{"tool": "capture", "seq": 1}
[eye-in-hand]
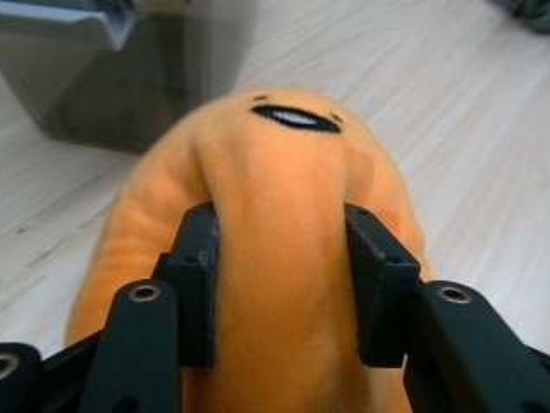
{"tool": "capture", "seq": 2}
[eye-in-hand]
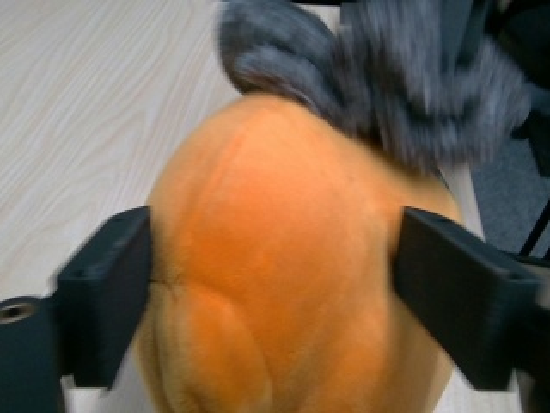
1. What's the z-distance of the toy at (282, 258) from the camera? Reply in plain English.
Somewhere near 83 millimetres.
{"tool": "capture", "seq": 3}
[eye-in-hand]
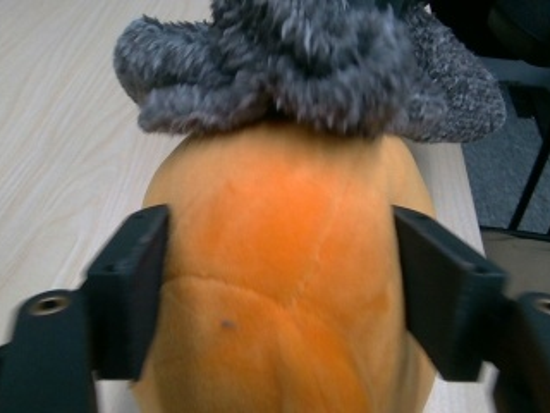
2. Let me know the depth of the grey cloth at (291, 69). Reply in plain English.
I'd say 96 millimetres.
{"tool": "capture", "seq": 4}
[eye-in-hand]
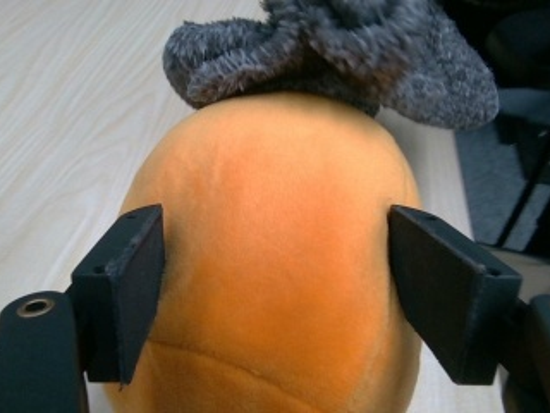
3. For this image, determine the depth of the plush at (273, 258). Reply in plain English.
86 millimetres from the camera.
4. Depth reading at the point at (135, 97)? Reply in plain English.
About 294 millimetres from the camera.
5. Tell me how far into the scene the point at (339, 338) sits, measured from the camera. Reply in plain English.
Close to 82 millimetres.
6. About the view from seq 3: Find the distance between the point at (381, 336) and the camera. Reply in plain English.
Its depth is about 82 millimetres.
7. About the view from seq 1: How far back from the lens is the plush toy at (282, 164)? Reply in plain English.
97 millimetres.
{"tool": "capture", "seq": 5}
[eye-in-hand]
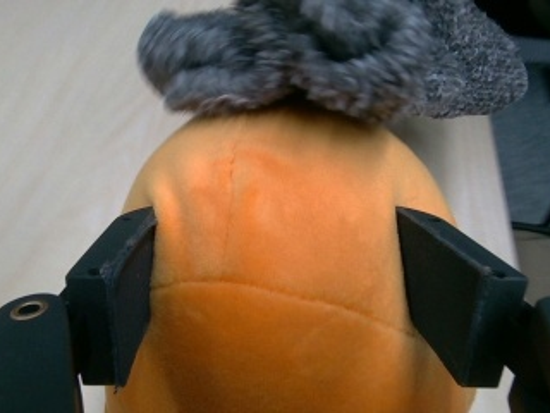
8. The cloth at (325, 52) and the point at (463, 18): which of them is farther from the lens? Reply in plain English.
My answer is the point at (463, 18).
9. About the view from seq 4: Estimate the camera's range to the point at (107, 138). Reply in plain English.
The point at (107, 138) sits about 262 millimetres away.
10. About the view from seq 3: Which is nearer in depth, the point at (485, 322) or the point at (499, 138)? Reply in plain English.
It's the point at (485, 322).
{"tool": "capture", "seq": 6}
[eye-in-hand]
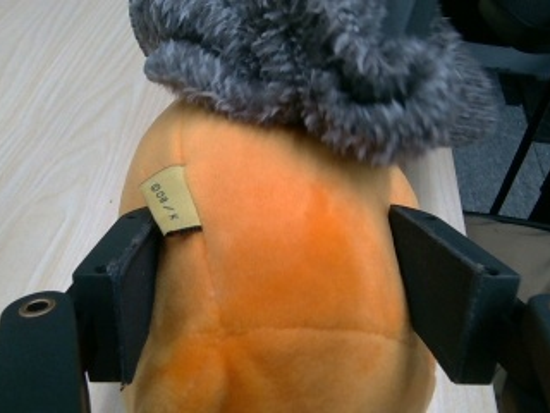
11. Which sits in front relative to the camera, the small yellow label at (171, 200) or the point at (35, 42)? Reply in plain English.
Looks like the small yellow label at (171, 200).
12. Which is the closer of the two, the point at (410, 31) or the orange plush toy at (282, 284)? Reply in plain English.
The orange plush toy at (282, 284) is nearer.
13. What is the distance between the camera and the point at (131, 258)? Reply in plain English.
I'd estimate 72 millimetres.
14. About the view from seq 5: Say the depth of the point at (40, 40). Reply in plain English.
It's roughly 361 millimetres from the lens.
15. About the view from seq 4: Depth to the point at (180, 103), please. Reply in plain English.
It's roughly 292 millimetres from the lens.
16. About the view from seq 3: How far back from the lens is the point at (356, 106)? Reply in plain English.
That's 96 millimetres.
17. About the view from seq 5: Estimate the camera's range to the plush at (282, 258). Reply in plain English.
About 80 millimetres from the camera.
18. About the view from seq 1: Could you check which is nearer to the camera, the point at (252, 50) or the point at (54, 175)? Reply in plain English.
The point at (54, 175) is nearer.
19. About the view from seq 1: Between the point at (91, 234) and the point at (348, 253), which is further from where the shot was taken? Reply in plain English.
I'd go with the point at (91, 234).
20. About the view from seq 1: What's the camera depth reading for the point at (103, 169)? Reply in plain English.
Roughly 233 millimetres.
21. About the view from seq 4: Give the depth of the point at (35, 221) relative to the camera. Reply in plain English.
The camera is 212 millimetres from the point at (35, 221).
